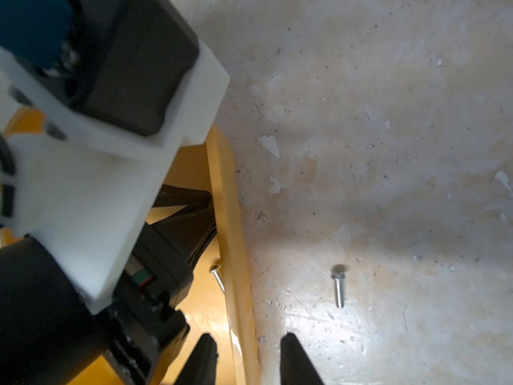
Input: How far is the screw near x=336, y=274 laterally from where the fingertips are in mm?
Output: Right by 67 millimeters.
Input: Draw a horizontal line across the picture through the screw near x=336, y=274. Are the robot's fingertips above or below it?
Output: Below.
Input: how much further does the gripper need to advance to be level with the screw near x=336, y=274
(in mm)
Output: Roughly 65 millimeters.
